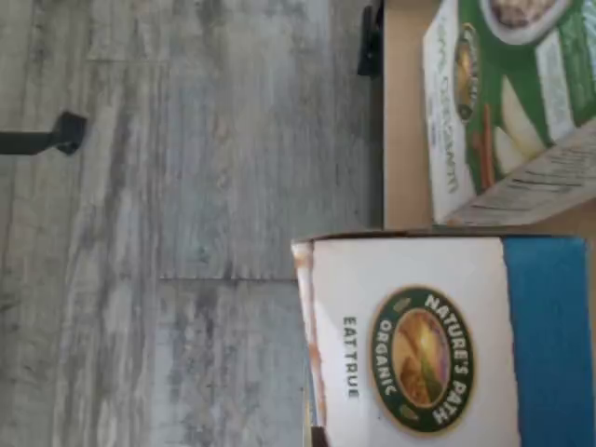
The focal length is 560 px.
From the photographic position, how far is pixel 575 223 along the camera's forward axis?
13.95 inches

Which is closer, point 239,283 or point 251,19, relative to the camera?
point 239,283

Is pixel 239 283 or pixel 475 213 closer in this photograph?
pixel 475 213

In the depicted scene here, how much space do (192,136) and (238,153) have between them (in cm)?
4.0

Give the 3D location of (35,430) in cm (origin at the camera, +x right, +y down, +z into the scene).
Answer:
(-19.2, 14.0, 40.1)

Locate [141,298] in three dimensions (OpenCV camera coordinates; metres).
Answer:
(-0.123, 0.048, 0.421)

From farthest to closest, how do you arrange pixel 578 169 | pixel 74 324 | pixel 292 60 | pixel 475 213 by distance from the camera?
pixel 292 60
pixel 74 324
pixel 475 213
pixel 578 169

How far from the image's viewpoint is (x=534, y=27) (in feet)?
0.70

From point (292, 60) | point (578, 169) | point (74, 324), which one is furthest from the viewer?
point (292, 60)

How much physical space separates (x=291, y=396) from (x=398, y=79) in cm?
23.5

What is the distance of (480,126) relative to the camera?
0.882 feet

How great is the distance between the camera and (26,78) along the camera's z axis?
45.6 centimetres

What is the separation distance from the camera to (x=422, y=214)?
358 millimetres

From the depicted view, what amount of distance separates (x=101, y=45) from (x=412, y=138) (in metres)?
0.27

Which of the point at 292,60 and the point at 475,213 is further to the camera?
the point at 292,60

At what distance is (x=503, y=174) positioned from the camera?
0.25 m

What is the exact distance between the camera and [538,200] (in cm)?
28.1

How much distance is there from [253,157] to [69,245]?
155mm

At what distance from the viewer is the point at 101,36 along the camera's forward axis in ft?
1.52

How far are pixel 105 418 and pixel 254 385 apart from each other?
0.353ft

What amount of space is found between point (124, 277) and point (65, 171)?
3.80 inches

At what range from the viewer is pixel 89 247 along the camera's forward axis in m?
0.43

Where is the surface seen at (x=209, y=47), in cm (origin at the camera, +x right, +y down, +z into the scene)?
(-8.0, -15.3, 46.4)
